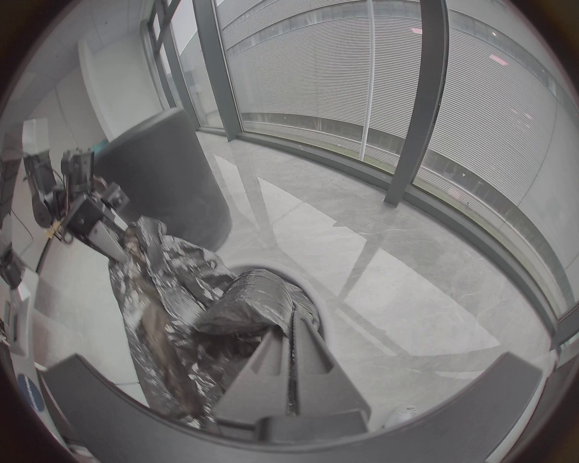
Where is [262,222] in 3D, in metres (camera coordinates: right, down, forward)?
(-0.099, -0.035, 0.569)

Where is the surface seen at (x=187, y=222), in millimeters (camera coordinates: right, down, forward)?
(-266, -24, 365)

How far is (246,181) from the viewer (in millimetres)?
758

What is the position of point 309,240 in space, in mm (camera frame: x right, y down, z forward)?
(66, 27, 494)

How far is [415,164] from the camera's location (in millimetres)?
390

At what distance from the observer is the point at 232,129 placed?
1.16 m

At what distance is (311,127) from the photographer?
713 millimetres

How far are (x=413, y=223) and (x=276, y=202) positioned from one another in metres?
0.53

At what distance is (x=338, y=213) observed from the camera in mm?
548

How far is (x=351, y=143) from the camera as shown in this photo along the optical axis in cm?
61.6

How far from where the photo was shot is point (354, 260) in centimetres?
42.7

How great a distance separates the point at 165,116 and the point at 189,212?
0.761 feet

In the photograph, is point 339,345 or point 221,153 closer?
point 339,345

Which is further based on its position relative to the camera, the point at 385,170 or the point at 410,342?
the point at 385,170

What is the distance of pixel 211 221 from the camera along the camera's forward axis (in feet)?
1.44

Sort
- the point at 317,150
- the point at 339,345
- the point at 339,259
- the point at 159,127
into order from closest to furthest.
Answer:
the point at 159,127, the point at 339,345, the point at 339,259, the point at 317,150

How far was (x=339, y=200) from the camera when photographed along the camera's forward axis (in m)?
0.59

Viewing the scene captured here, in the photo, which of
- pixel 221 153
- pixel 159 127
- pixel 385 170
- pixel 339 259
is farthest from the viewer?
pixel 221 153

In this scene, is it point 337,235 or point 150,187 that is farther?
point 337,235

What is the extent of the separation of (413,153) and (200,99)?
223.4 cm

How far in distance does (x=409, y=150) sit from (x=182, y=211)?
675 millimetres

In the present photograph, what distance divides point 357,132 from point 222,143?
1196 millimetres

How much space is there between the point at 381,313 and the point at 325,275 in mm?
175
